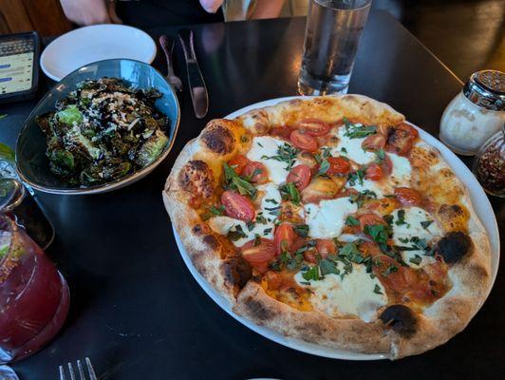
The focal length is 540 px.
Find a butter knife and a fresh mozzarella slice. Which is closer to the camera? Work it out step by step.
Butter knife: at (194, 75), depth ≈ 67.6 cm
Fresh mozzarella slice: at (346, 293), depth ≈ 45.2 cm
Depths: 45.2 < 67.6
Closer to the camera: fresh mozzarella slice
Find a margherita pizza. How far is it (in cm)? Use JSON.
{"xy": [331, 226], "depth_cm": 50.0}
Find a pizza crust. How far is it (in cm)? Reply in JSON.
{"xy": [313, 320], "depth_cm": 42.4}
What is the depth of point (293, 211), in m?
0.511
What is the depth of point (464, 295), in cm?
44.6
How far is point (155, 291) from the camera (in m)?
0.487
